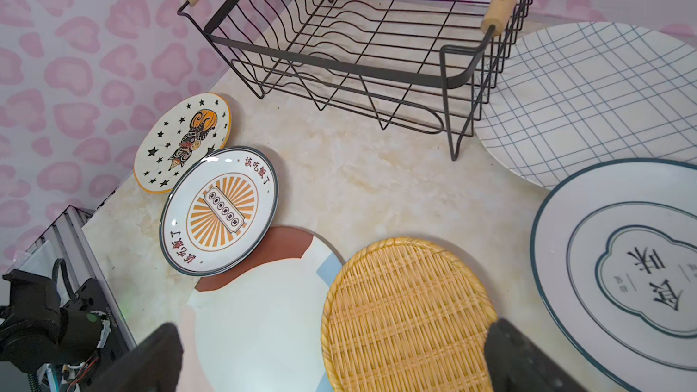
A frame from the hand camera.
### Which half of the photo would a careless crop have to discard to lose the part of the grid plate located at (609, 104), right or left? Format: JSON
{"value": "right"}

### To spot the grid plate located at (609, 104) near the end of an edge-to-edge sweep of the photo, should the sweep begin at the left or right edge? Format: JSON
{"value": "left"}

### Gust hitting the flower outline plate located at (658, 282) on its centre-facing side: would it move right or left in the photo? Format: JSON
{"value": "right"}

### Taking x to grow rightward, would the offset dx = x_object - x_centre for the flower outline plate located at (658, 282) be negative or positive? Format: JSON
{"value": "positive"}

